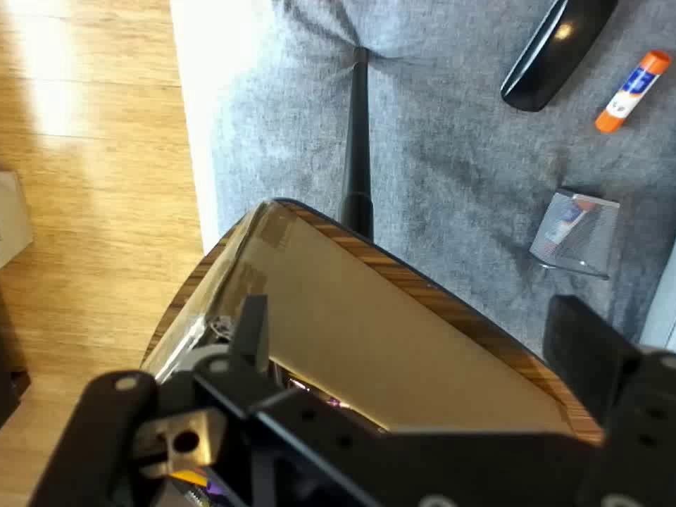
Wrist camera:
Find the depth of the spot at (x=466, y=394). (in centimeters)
26.5cm from the camera.
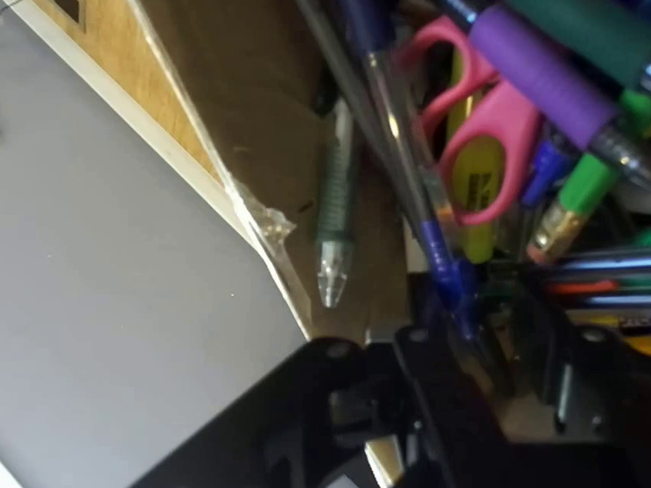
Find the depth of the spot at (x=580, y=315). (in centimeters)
15.9cm from the camera.
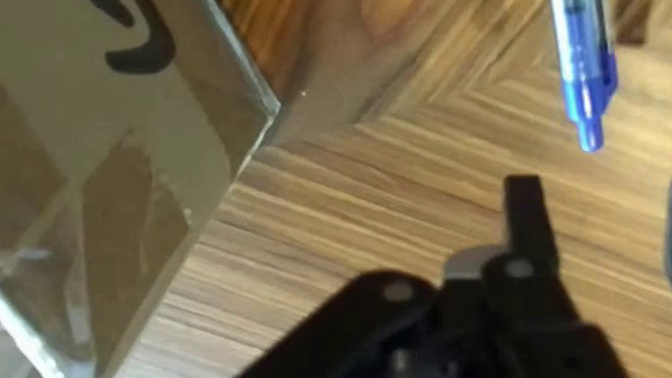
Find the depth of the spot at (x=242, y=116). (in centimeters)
21.3cm from the camera.
